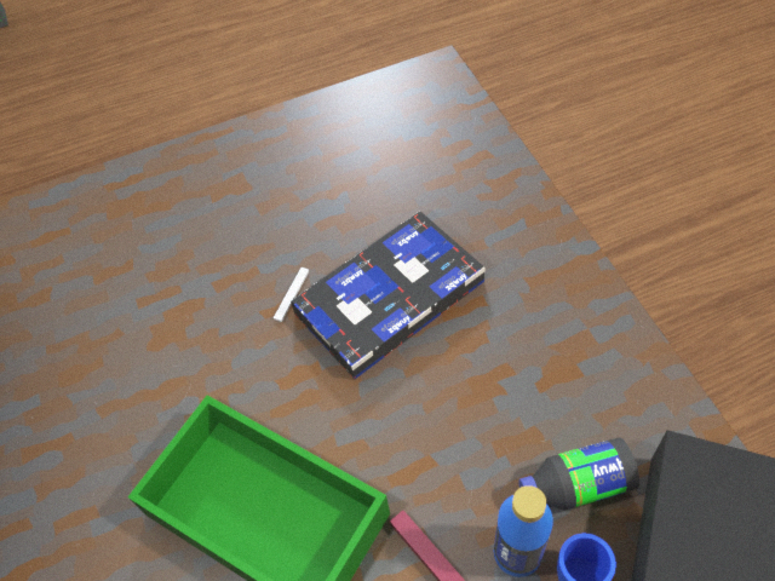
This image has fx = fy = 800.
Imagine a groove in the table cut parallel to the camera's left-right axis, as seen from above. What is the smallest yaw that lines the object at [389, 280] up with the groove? About 39 deg
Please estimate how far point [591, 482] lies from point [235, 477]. About 397 mm
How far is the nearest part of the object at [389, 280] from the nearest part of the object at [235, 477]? About 122 mm
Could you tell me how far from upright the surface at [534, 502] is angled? About 90 deg
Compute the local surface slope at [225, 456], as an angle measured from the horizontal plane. About 0 deg
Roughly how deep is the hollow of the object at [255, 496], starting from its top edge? About 52 mm
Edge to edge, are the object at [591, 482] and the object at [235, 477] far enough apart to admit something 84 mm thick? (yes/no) Yes
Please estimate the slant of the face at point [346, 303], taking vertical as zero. About 90 deg
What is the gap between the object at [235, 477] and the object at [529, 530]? About 119 mm
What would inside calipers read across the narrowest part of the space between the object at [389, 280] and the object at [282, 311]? About 11 mm
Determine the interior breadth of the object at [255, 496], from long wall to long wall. About 123 mm
